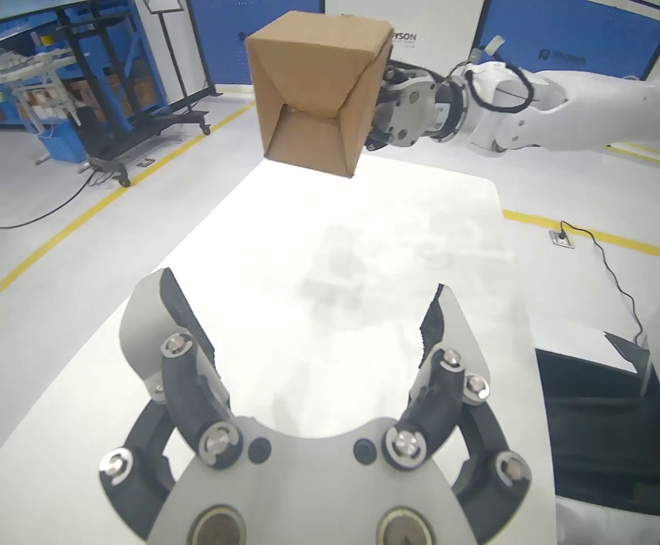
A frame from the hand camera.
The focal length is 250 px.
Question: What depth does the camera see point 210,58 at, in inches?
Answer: 111.8

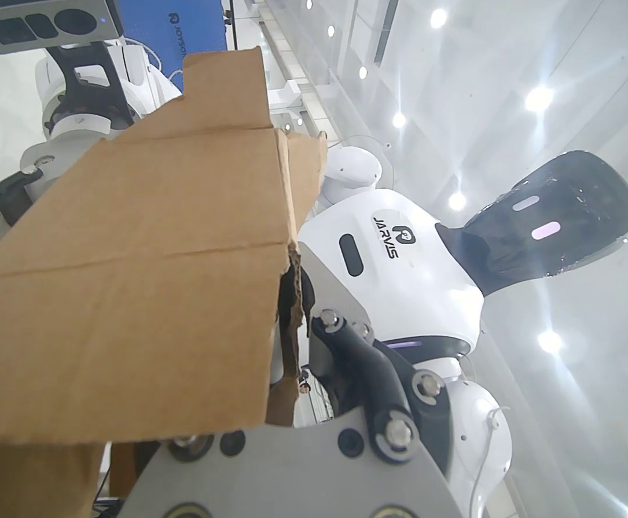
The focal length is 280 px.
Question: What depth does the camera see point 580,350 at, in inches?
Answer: 119.7

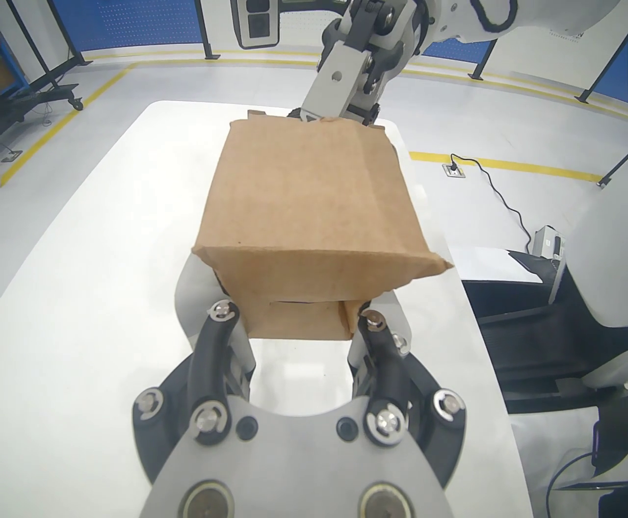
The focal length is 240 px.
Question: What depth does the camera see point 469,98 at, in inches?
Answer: 82.9

